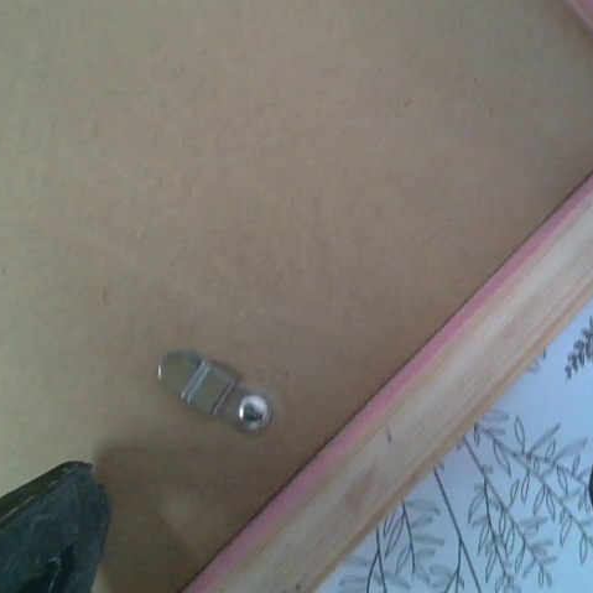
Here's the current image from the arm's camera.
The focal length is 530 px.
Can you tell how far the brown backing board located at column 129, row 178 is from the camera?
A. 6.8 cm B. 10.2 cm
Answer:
B. 10.2 cm
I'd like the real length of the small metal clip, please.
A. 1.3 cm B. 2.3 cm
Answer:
B. 2.3 cm
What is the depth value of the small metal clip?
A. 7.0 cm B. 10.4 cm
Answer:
B. 10.4 cm
